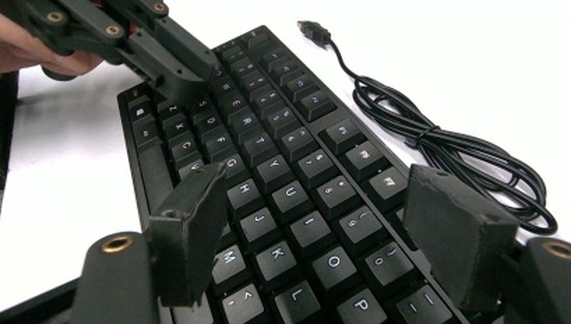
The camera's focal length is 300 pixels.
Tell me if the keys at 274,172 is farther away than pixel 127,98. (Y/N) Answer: N
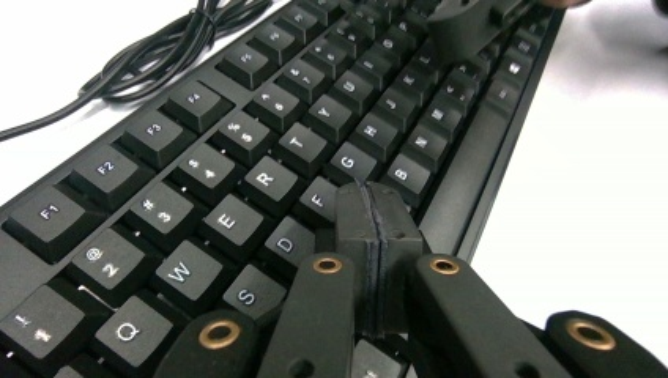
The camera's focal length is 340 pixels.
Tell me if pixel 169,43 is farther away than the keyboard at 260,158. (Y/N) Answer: Y
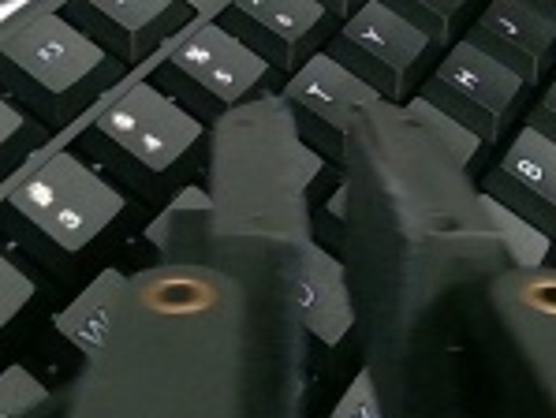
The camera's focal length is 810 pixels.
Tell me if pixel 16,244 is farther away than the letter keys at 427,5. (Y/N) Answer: N
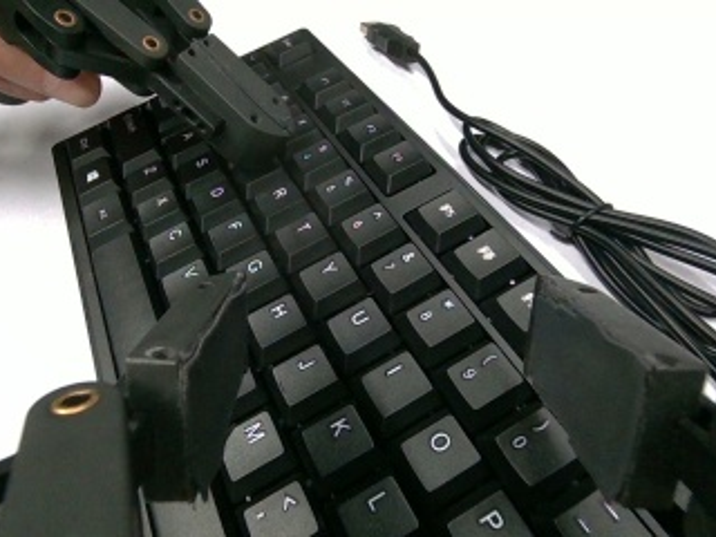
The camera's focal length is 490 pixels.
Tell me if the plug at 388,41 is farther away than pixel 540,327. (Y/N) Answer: Y
